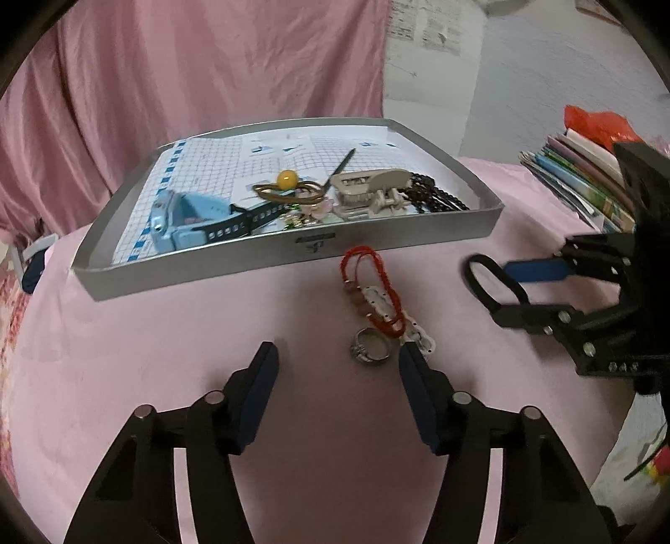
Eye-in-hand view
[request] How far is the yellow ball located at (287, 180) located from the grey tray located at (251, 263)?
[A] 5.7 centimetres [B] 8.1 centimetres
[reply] B
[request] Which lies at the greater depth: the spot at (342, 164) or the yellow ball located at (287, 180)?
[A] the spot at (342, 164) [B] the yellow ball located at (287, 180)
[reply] A
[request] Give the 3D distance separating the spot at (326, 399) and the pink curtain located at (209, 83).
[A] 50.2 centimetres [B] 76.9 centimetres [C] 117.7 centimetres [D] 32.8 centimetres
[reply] B
